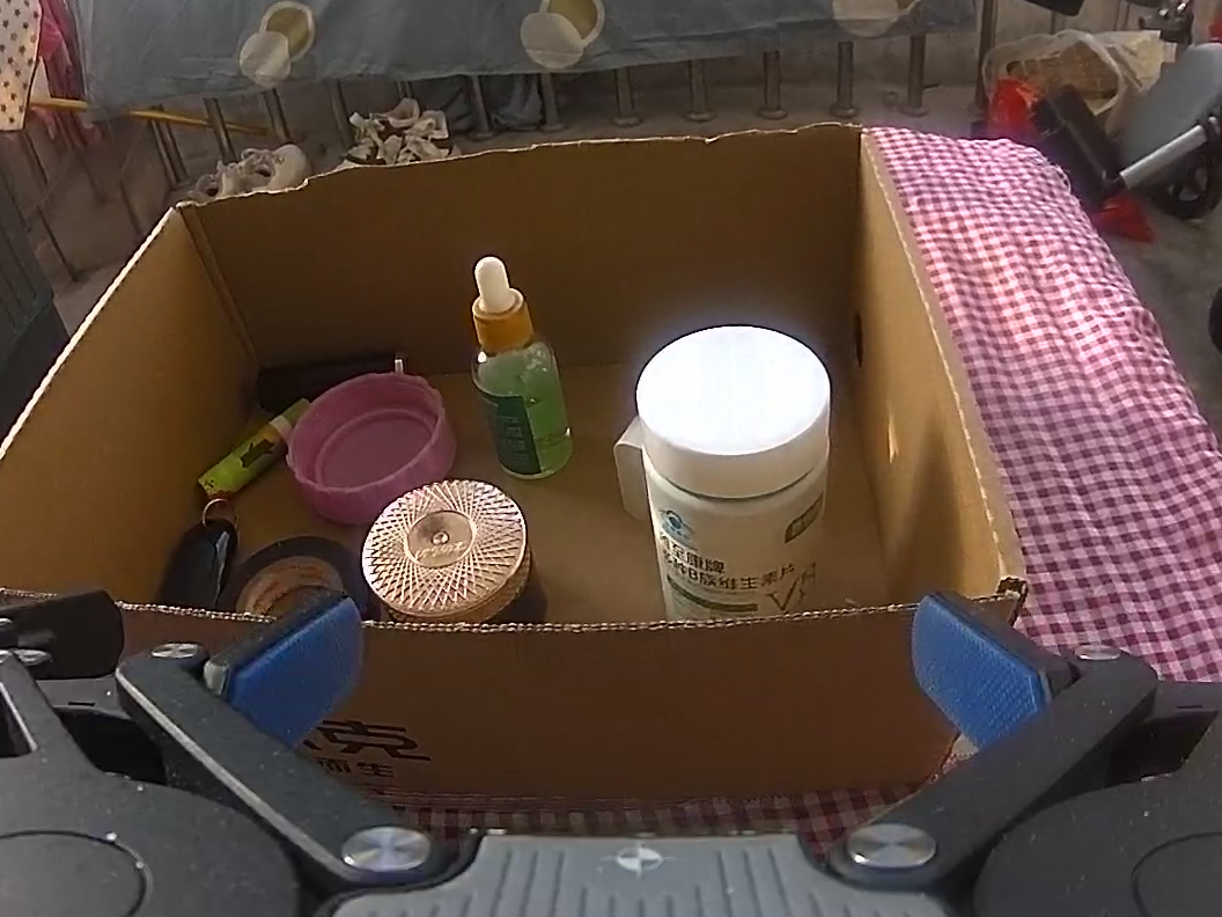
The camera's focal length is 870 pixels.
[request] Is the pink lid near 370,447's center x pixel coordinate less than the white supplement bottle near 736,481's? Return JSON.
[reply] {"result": "yes"}
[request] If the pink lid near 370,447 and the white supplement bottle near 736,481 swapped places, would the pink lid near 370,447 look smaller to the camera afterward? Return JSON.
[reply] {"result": "no"}
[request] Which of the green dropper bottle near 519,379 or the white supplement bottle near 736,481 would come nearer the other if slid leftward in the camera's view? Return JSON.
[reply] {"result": "the white supplement bottle"}
